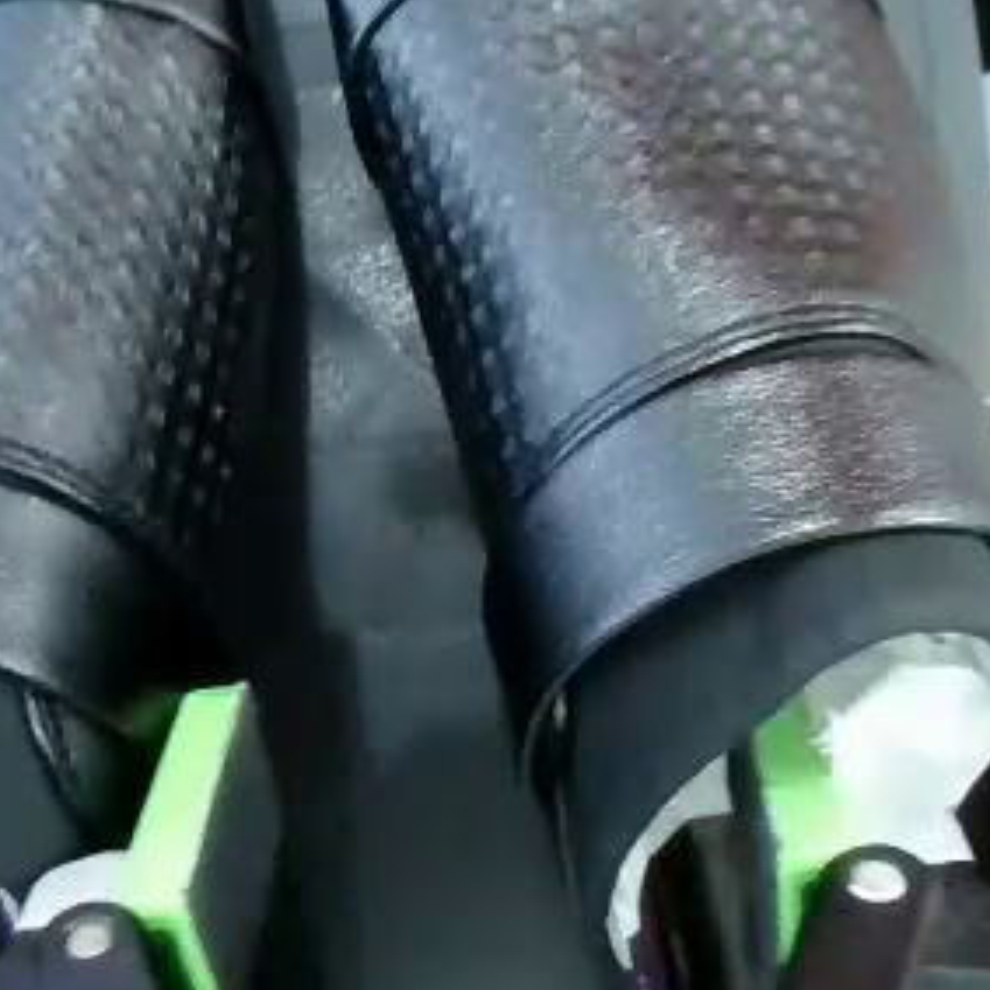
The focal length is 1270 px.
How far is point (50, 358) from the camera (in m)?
0.159
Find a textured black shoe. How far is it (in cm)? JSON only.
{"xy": [645, 131], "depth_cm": 15.6}
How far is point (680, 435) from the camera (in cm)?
13.7
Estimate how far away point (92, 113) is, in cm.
17.4
